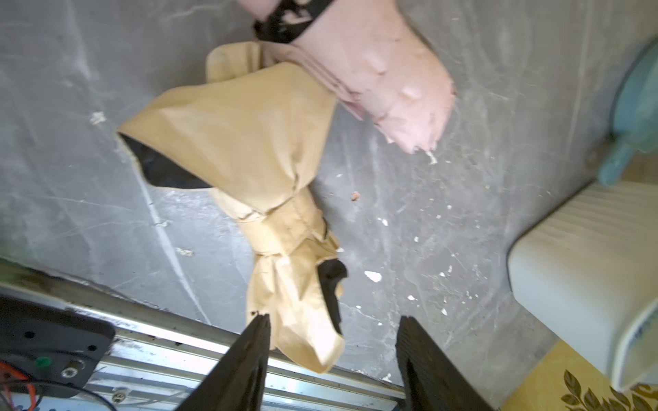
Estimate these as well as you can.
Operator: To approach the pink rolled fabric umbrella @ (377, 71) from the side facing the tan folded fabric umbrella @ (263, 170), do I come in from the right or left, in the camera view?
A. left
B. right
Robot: A
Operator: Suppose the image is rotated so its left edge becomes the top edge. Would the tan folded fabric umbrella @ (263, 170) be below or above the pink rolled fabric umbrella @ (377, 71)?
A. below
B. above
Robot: B
